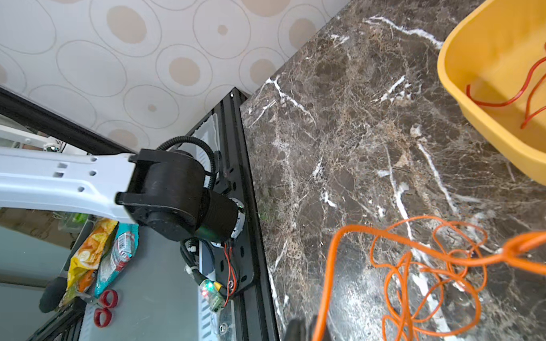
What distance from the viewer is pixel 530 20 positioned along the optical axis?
21.8cm

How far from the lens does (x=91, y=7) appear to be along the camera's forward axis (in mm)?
480

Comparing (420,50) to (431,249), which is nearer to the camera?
(431,249)

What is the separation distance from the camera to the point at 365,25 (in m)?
0.406

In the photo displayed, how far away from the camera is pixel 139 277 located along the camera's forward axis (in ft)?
1.774

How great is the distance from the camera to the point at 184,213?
1.011 ft

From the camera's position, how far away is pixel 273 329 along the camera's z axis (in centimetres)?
29.8

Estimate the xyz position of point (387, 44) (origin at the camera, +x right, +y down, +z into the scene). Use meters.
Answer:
(0.159, -0.163, 0.359)

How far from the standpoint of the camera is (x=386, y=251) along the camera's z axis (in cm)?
24.7

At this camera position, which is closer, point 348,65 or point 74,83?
point 348,65

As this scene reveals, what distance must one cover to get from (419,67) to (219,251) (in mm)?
353

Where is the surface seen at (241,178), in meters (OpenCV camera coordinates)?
(-0.048, 0.012, 0.440)

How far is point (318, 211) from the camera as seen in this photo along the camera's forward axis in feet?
1.058

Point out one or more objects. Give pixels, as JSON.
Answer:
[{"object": "orange strand", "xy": [324, 294]}]

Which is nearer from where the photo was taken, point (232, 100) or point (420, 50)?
point (420, 50)

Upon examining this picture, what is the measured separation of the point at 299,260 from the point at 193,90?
438 mm

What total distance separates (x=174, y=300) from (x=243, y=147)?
0.255 m

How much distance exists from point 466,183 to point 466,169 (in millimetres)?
14
